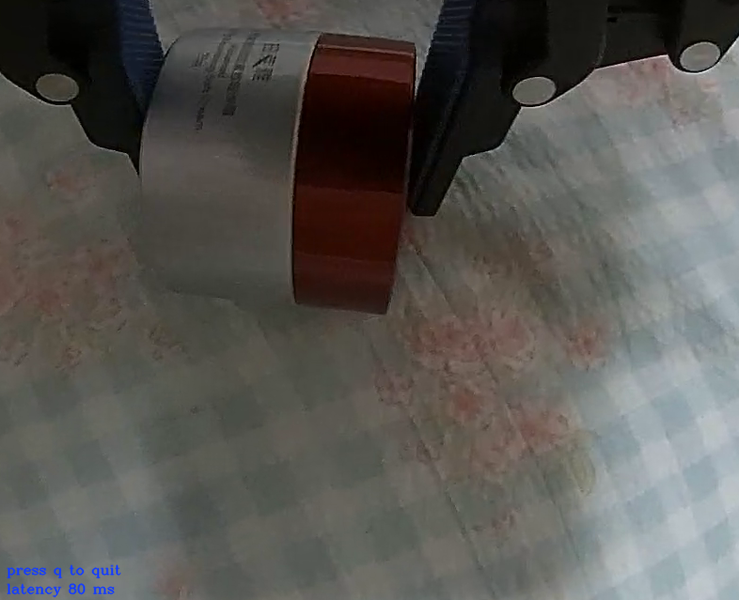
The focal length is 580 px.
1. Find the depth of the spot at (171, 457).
around 10.7 centimetres
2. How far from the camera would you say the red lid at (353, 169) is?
around 9.1 centimetres
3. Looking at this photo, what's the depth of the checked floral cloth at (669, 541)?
around 11.0 centimetres
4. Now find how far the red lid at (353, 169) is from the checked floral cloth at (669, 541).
around 10.5 centimetres
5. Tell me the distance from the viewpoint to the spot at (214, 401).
around 10.9 centimetres
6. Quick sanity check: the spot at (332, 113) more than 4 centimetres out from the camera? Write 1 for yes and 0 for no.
1
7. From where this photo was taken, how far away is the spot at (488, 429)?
around 11.1 centimetres
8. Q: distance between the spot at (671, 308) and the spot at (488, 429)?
around 5.1 centimetres
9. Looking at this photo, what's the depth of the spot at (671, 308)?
around 11.8 centimetres
